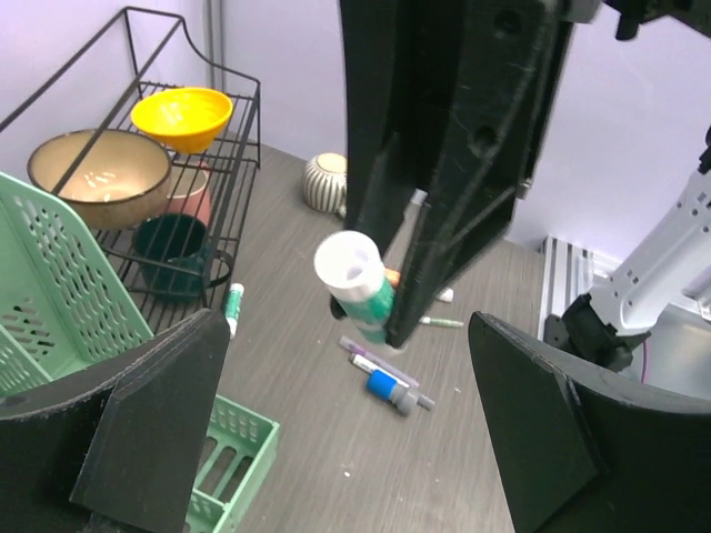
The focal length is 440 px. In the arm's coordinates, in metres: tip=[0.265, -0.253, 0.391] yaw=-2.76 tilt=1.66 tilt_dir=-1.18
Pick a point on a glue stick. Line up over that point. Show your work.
Glue stick: pixel (361, 283)
Going straight down, the gripper lands at: (346, 322)
Offset right in the image ≈ 0.001 m
Offset up in the image ≈ -0.003 m
Image right, in the arm's axes = (cos(yaw), sin(yaw)) = (cos(-2.76), sin(-2.76)) = (-0.928, -0.372)
Image up, in the arm's axes = (-sin(yaw), cos(yaw)) = (0.372, -0.928)
Move = offset right × image right + offset up × image up = 0.001 × (-0.928, -0.372) + (-0.003) × (0.372, -0.928) = (-0.002, 0.002) m
New position = tip + move = (0.265, -0.253) + (-0.002, 0.002) = (0.263, -0.251) m
Length of the move = √((-0.002)² + 0.002²) = 0.003 m
Lined up before moving (within 0.02 m)? 0.003 < 0.02, so yes
